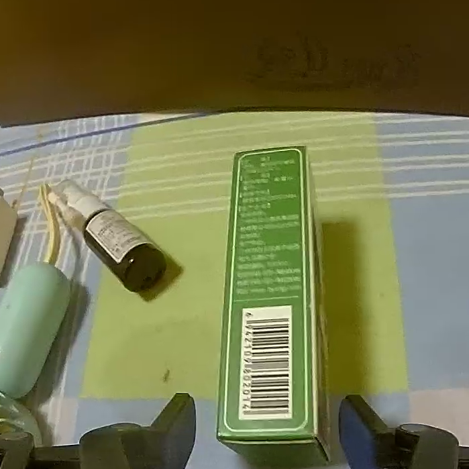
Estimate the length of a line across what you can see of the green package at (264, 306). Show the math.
Actual size ~ 2.7 cm
Edge pixels: (224, 306), (319, 306)
Size in pixels = 319 - 224 = 95 px
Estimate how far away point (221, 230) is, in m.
0.251
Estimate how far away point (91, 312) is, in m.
0.242
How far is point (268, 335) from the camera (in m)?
0.136
